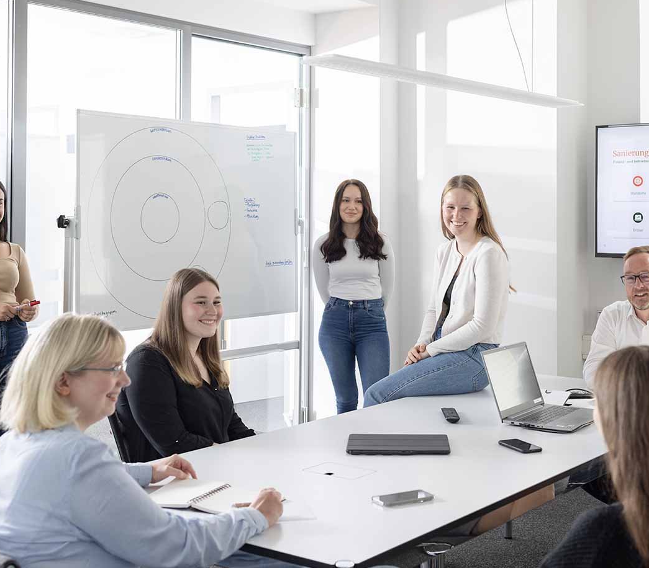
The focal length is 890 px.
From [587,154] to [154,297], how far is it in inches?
110

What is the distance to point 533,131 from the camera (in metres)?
5.26

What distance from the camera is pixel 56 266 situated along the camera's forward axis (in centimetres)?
436

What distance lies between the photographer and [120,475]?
5.41 ft

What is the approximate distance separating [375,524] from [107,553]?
23.1 inches

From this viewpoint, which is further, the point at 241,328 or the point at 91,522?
the point at 241,328

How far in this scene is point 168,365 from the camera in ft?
9.09

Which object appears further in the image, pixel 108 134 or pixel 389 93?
pixel 389 93

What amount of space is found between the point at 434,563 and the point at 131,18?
340cm

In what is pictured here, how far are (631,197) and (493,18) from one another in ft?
4.43

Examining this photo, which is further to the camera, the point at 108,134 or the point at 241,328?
the point at 241,328

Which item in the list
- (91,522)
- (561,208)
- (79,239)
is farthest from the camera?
(561,208)

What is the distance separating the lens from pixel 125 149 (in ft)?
14.3

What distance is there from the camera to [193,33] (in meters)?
5.14

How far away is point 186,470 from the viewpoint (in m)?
2.29

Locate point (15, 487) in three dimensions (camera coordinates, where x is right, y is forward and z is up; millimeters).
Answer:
(-567, 1628, -375)

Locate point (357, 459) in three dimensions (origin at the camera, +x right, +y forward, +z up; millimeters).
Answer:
(93, 2509, -498)

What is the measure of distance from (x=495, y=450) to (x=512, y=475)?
263 millimetres

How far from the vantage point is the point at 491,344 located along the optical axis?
11.5ft

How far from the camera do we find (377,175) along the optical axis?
224 inches

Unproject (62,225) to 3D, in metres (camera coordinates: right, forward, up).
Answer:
(-1.22, 4.13, 0.27)

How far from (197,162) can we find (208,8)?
39.8 inches

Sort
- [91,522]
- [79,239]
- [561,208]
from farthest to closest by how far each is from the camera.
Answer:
[561,208], [79,239], [91,522]
